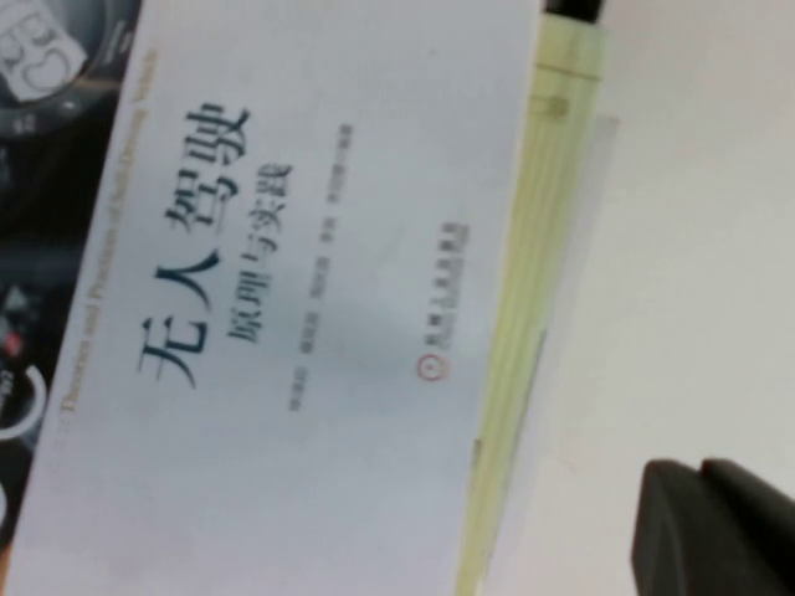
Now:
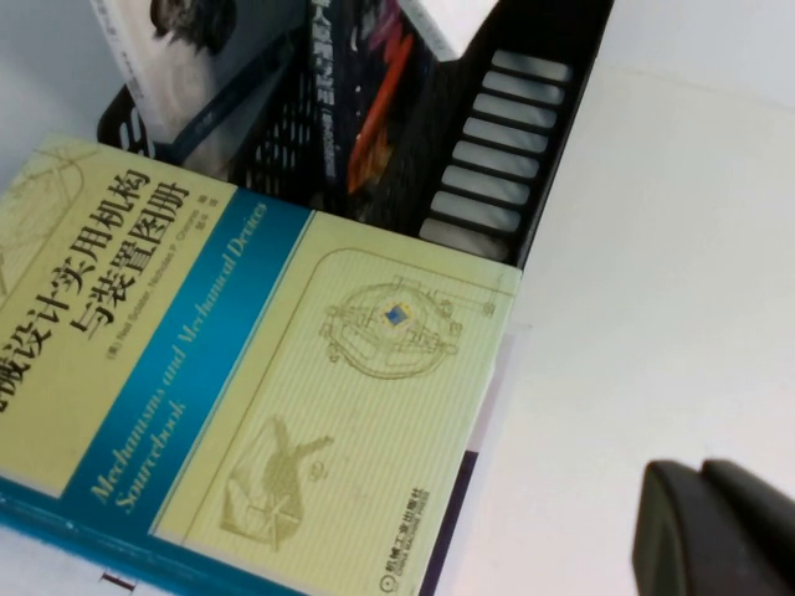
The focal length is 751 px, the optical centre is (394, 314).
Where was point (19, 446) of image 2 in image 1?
out of view
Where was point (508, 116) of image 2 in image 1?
out of view
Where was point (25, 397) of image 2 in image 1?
out of view
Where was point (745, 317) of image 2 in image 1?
out of view
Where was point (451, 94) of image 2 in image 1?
out of view
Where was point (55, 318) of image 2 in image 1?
out of view
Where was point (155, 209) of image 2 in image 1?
out of view
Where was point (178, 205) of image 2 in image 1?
out of view
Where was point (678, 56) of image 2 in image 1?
out of view
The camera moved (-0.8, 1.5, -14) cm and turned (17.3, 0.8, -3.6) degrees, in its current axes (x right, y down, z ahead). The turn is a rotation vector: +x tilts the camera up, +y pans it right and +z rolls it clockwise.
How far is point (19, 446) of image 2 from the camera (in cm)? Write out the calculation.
Match in image 1: out of view, so can't triangulate
Estimated depth: about 33.2 cm
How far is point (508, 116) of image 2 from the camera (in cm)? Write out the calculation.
Match in image 1: out of view, so can't triangulate
Estimated depth: about 55.2 cm
